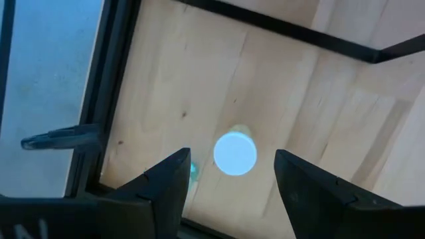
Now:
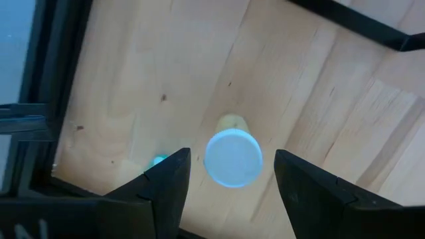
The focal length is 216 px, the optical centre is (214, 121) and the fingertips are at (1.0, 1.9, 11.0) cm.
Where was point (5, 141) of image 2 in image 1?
[70, 154]
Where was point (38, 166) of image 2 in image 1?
[91, 173]
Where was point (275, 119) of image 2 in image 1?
[274, 125]
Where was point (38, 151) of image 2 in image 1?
[92, 161]
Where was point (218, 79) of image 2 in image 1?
[225, 97]
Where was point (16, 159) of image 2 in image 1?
[76, 169]
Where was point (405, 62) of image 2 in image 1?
[378, 72]
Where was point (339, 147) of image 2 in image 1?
[333, 147]
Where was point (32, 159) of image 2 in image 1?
[87, 168]
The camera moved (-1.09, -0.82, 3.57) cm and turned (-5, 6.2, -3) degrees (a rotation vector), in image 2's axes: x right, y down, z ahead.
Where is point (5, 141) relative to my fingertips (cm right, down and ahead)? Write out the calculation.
Same point in image 1: (70, 154)
Lens distortion: small
Without the rotation = (70, 154) rotated by (5, -6.2, 3) degrees = (34, 128)
Parallax in x = 34 - 5 = 29 px
Pixels from centre = 34 - 214 = -180 px
Depth = (focal length × move right - pixels from centre × move ahead) / parallax = (216 × (-1.09) - (-180) × 3.57) / 29 = (-235.44 - (-642.6)) / 29 = 407.16 / 29 = 14.0 cm
Right of the camera ≈ -13.7 cm
Down from the camera ≈ 1.3 cm
From the fingertips = (right, down, depth) - fingertips = (-13.7, 1.3, 14.0) - (1.0, 1.9, 11.0) = (-14.7, -0.6, 3.0) cm
Between the fingers? no
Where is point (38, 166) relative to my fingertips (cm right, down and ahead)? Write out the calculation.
Same point in image 1: (91, 173)
Lens distortion: small
Without the rotation = (91, 173) rotated by (5, -6.2, 3) degrees = (58, 149)
Parallax in x = 58 - 38 = 20 px
Pixels from centre = 58 - 214 = -156 px
Depth = (focal length × move right - pixels from centre × move ahead) / parallax = (216 × (-1.09) - (-156) × 3.57) / 20 = (-235.44 - (-556.92)) / 20 = 321.48 / 20 = 16.1 cm
Right of the camera ≈ -13.3 cm
Down from the camera ≈ 3.4 cm
From the fingertips = (right, down, depth) - fingertips = (-13.3, 3.4, 16.1) - (1.0, 1.9, 11.0) = (-14.3, 1.5, 5.1) cm
Between the fingers? no
